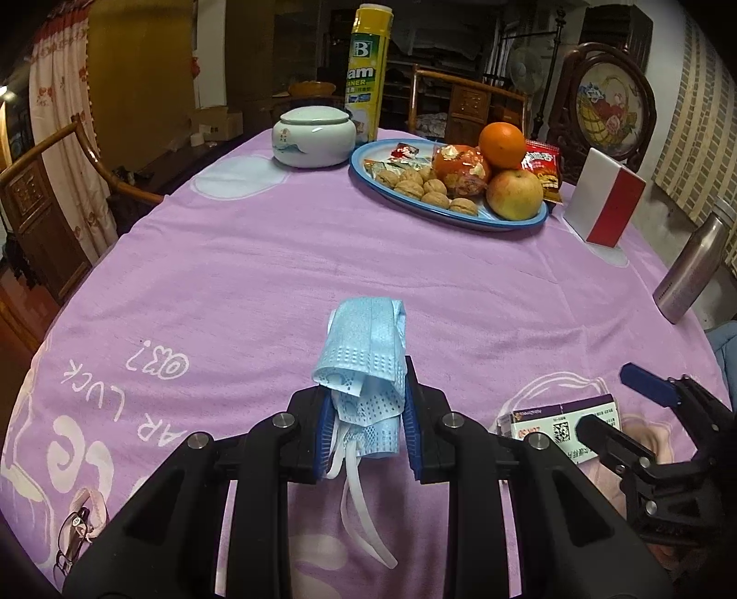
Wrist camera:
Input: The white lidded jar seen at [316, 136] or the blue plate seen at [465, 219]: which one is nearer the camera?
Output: It looks like the blue plate is nearer.
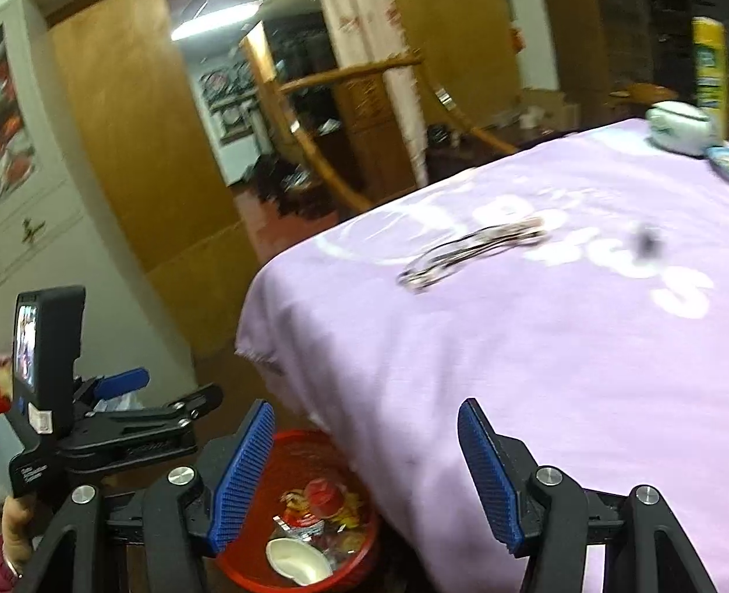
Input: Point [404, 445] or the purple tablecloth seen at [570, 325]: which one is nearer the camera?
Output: It looks like point [404, 445] is nearer.
